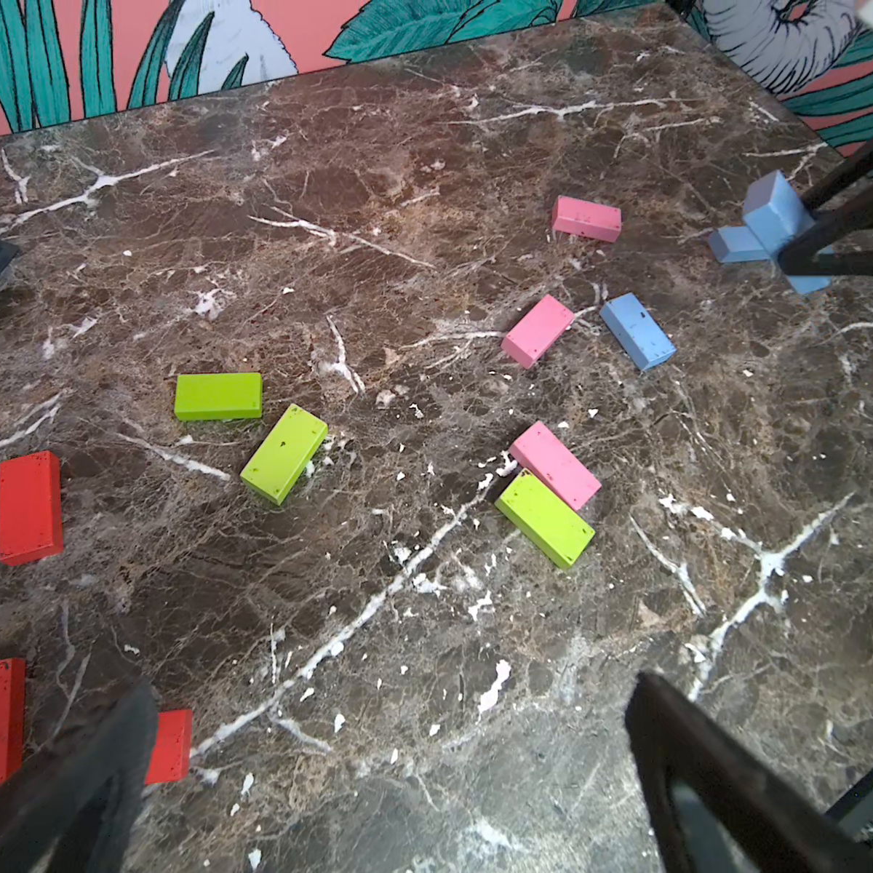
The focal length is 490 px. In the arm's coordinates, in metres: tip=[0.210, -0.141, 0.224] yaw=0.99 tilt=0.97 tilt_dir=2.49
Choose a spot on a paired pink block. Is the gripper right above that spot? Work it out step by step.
Paired pink block: pixel (539, 449)
Spot straight below the gripper: (352, 705)
Error right in the picture ~ 0.127 m
Error up in the picture ~ 0.149 m
Picture right, in the arm's axes = (cos(yaw), sin(yaw)) = (cos(0.99), sin(0.99)) = (0.549, 0.836)
Picture up, in the arm's axes = (-sin(yaw), cos(yaw)) = (-0.836, 0.549)
Move = error right * picture right + error up * picture up = 0.127 * (0.549, 0.836) + 0.149 * (-0.836, 0.549) = (-0.055, 0.188) m
New position = tip + move = (0.210, -0.141) + (-0.055, 0.188) = (0.155, 0.047) m
Distance to move = sqrt((-0.055)**2 + 0.188**2) = 0.196 m
Lined up (within 0.02 m)? 0.196 >= 0.02, so no
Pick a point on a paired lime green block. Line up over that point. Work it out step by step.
Paired lime green block: pixel (529, 501)
Spot straight below the gripper: (352, 705)
Error right in the picture ~ 0.114 m
Error up in the picture ~ 0.112 m
Picture right, in the arm's axes = (cos(yaw), sin(yaw)) = (cos(0.99), sin(0.99)) = (0.549, 0.836)
Picture up, in the arm's axes = (-sin(yaw), cos(yaw)) = (-0.836, 0.549)
Move = error right * picture right + error up * picture up = 0.114 * (0.549, 0.836) + 0.112 * (-0.836, 0.549) = (-0.031, 0.157) m
New position = tip + move = (0.210, -0.141) + (-0.031, 0.157) = (0.179, 0.016) m
Distance to move = sqrt((-0.031)**2 + 0.157**2) = 0.160 m
Lined up to begin with (within 0.02 m)? 0.160 >= 0.02, so no
